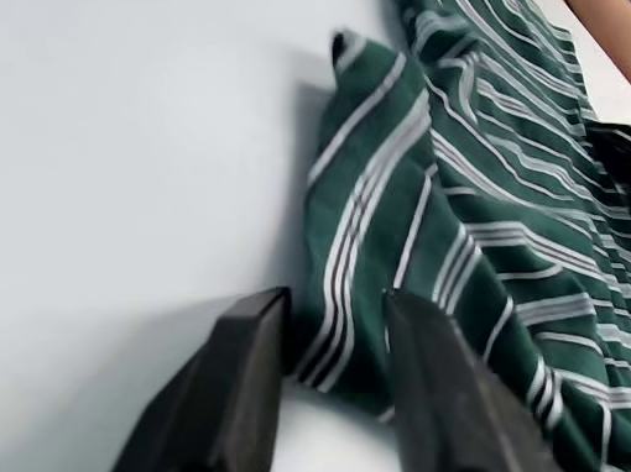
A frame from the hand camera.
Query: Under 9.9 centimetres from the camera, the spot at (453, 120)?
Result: no
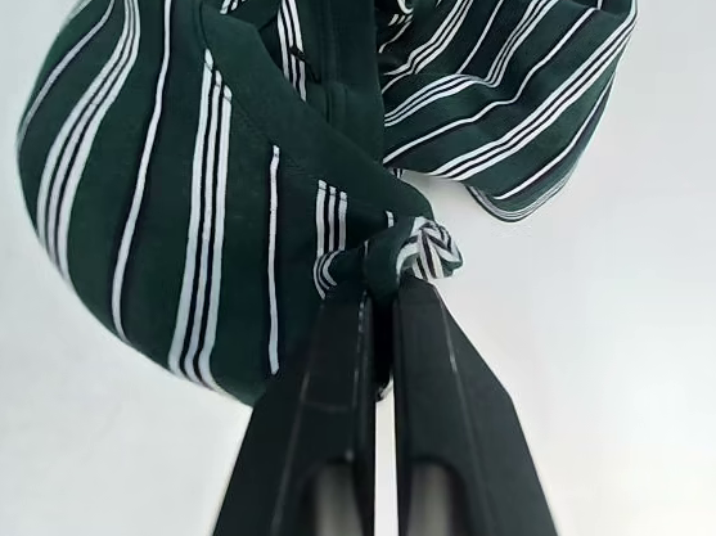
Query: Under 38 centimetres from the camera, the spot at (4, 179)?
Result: yes
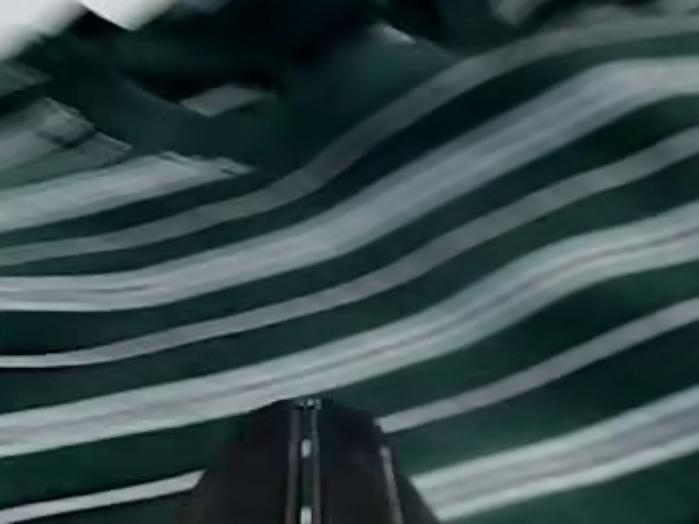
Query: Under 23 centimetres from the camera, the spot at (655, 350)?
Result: yes
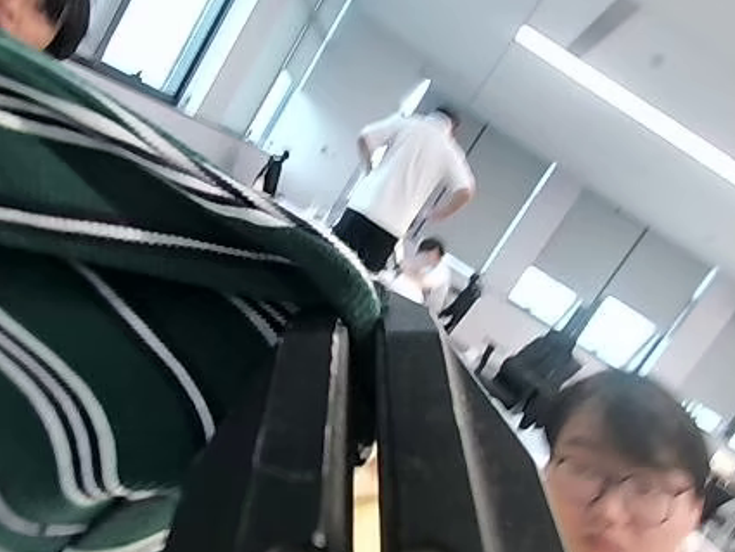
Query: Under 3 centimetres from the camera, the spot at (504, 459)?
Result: no
